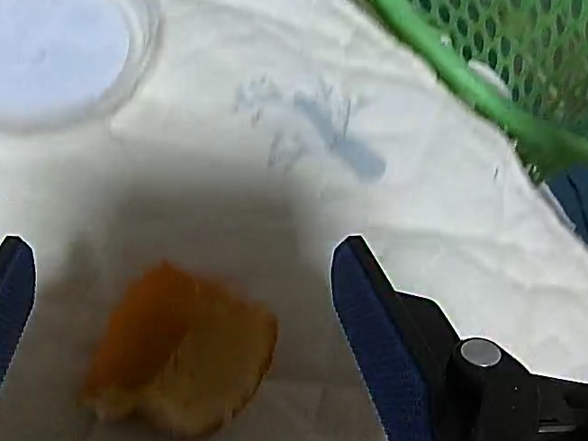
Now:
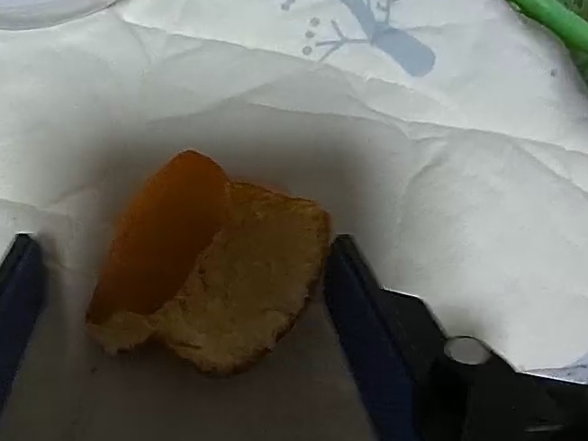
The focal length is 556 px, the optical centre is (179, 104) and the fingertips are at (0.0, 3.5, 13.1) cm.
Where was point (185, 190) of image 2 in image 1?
[161, 295]
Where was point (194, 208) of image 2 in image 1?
[169, 309]
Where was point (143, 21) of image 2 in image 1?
[130, 132]
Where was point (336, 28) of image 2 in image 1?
[298, 139]
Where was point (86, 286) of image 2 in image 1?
[82, 366]
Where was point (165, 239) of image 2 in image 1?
[146, 337]
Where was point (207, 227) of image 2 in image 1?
[179, 326]
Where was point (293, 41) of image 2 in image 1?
[259, 152]
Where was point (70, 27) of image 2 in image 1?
[68, 137]
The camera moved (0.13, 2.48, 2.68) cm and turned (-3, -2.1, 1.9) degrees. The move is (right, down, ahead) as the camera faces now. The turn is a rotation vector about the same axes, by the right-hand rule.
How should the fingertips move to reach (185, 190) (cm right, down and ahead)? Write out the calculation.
Match in image 1: (161, 295)
Lens distortion: too large to triangulate
Depth by eye ~ 11.5 cm
Right of the camera = (x - centre x) * depth / focal length = (185 - 179) * 11.5 / 556 = 0.1 cm
Down from the camera = (y - centre y) * depth / focal length = (190 - 104) * 11.5 / 556 = 1.8 cm
From the fingertips = (right, down, depth) - fingertips = (0.1, 1.8, 11.5) - (0.0, 3.5, 13.1) = (0.1, -1.7, -1.6) cm
Would the fingertips close on that exact spot? no
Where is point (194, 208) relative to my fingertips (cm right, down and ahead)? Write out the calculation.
Match in image 1: (169, 309)
Lens distortion: too large to triangulate
Depth by eye ~ 11.3 cm
Right of the camera = (x - centre x) * depth / focal length = (194 - 179) * 11.3 / 556 = 0.3 cm
Down from the camera = (y - centre y) * depth / focal length = (208 - 104) * 11.3 / 556 = 2.1 cm
From the fingertips = (right, down, depth) - fingertips = (0.3, 2.1, 11.3) - (0.0, 3.5, 13.1) = (0.3, -1.4, -1.8) cm
Would the fingertips close on that exact spot? maybe
